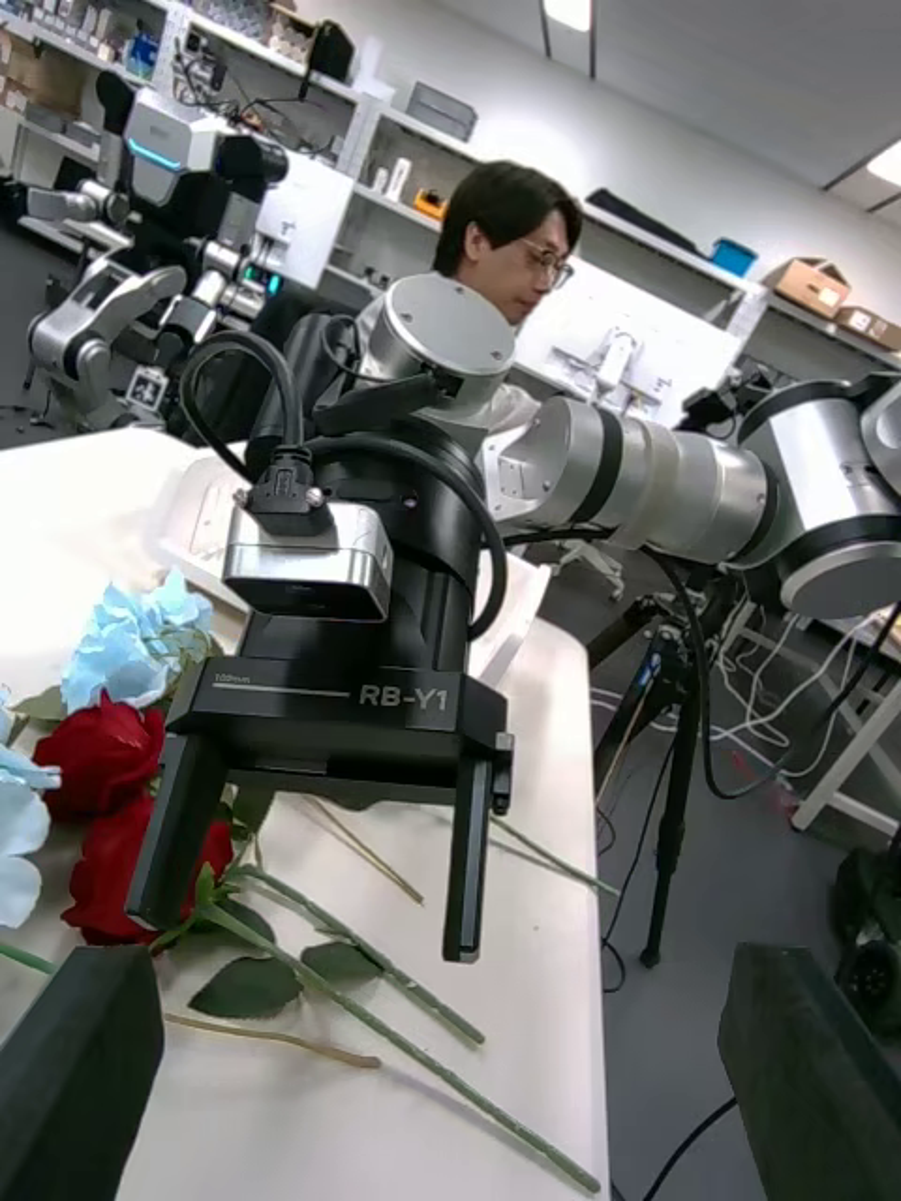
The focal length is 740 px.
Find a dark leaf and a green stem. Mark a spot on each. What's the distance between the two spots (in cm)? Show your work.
Dark leaf: pixel (243, 986), depth ≈ 38.1 cm
Green stem: pixel (305, 972), depth ≈ 40.5 cm
Offset in the image plane ≈ 2.8 cm
Depth offset = 40.5 − 38.1 = 2.4 cm
Distance = √(offset in the image plane² + depth offset²) = √(2.8² + 2.4²) = 3.7 cm
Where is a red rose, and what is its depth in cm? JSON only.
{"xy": [107, 757], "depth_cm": 40.1}
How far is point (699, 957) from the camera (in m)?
1.798
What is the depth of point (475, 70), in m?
4.982
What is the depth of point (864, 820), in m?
2.772
